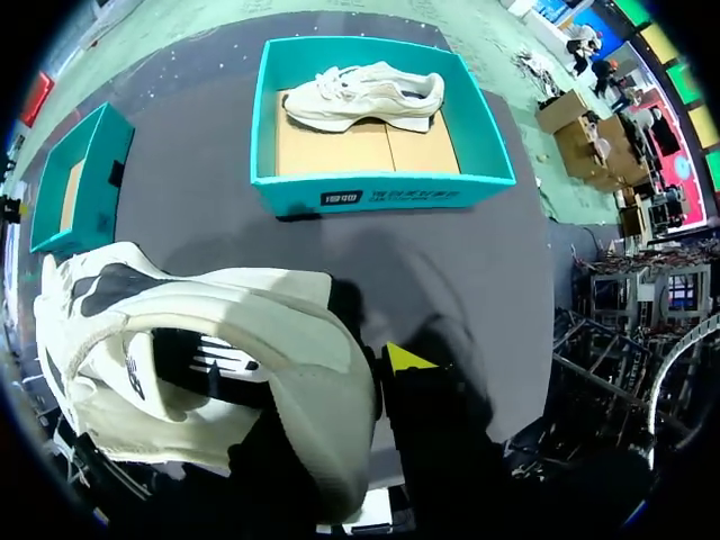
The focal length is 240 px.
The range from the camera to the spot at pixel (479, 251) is 43.7 centimetres.
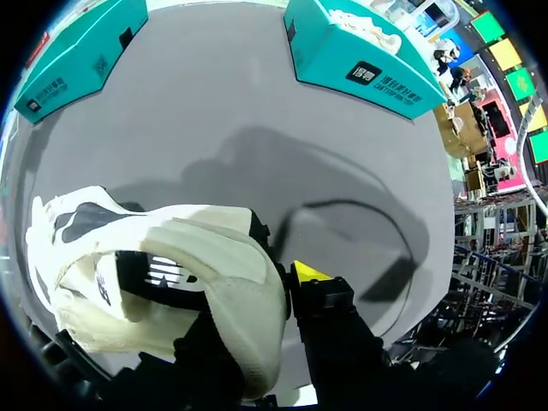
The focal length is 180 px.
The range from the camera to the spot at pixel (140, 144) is 20.1 centimetres.
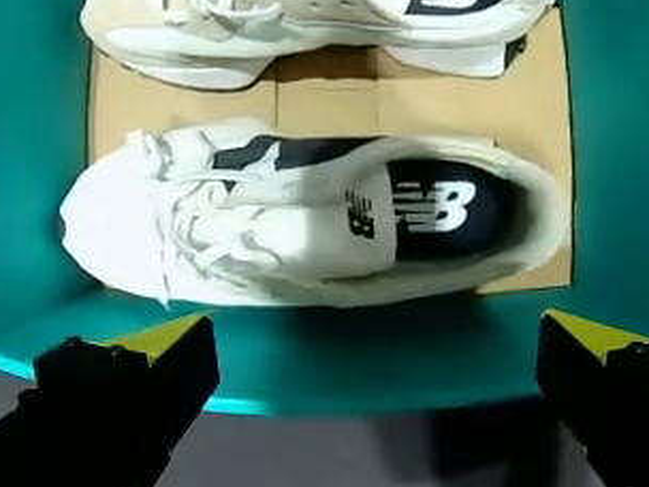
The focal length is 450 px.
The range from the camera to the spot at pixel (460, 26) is 19.4 centimetres.
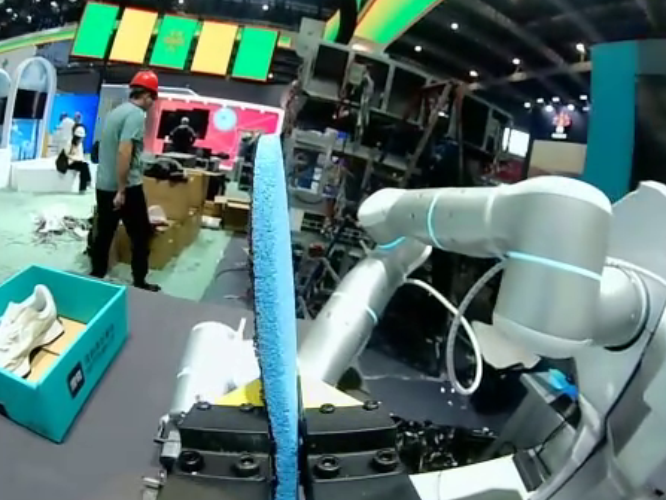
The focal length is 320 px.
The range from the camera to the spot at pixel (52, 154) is 392.3 centimetres.
